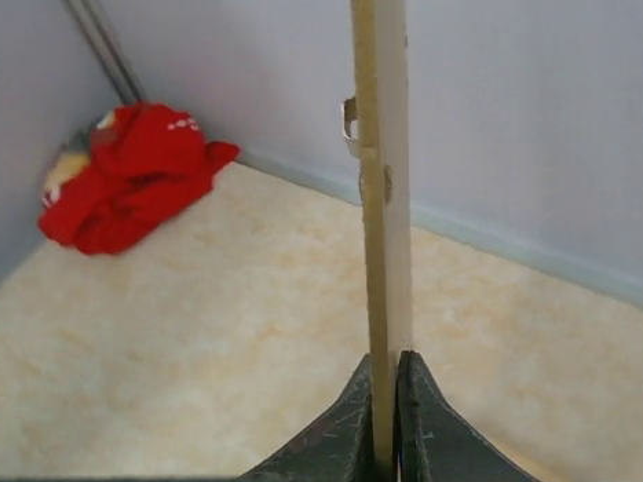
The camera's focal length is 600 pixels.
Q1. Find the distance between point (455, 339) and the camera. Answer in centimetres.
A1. 65.4

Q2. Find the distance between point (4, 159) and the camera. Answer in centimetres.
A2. 85.3

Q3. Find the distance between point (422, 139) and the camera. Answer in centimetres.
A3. 68.8

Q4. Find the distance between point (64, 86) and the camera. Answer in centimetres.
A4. 88.6

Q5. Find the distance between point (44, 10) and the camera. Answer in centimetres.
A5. 83.0

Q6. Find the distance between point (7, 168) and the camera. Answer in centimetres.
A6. 85.9

